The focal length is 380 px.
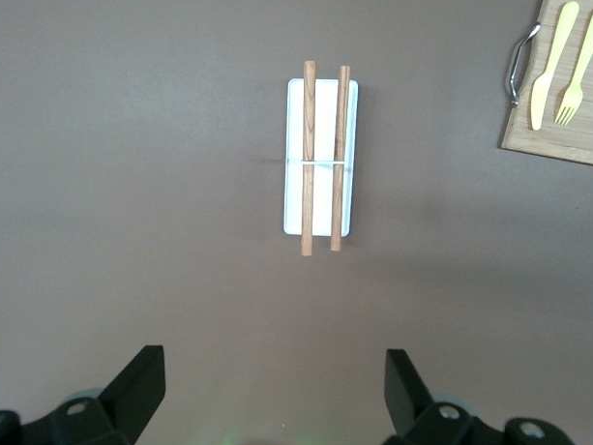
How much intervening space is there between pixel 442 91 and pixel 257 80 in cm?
28.3

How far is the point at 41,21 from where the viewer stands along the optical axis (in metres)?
0.580

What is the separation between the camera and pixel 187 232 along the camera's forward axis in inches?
24.77

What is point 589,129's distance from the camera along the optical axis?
21.89 inches

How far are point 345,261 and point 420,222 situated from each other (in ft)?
0.450

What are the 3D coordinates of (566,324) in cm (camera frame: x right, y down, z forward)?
(45.8, 17.3, 62.4)

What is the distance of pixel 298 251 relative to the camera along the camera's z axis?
0.625 m

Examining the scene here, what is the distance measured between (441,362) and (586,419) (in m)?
0.281

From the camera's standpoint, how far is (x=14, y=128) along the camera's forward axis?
2.004 ft

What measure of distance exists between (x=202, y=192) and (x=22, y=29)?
36.8 centimetres

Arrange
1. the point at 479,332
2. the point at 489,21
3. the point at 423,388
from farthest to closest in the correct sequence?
the point at 479,332
the point at 489,21
the point at 423,388

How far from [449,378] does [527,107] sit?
0.464m

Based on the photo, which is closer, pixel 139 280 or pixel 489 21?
pixel 489 21

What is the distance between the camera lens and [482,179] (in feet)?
1.935

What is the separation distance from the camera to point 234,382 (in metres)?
0.675

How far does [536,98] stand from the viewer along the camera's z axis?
1.800 feet

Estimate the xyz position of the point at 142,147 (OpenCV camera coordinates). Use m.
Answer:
(-0.248, -0.121, 0.607)

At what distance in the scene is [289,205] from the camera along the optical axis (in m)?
0.595

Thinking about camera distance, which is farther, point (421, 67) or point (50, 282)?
point (50, 282)

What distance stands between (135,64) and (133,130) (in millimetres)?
100

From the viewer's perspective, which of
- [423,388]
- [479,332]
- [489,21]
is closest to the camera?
[423,388]

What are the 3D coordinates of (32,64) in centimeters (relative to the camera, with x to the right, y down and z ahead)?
(-41.5, -24.9, 59.2)
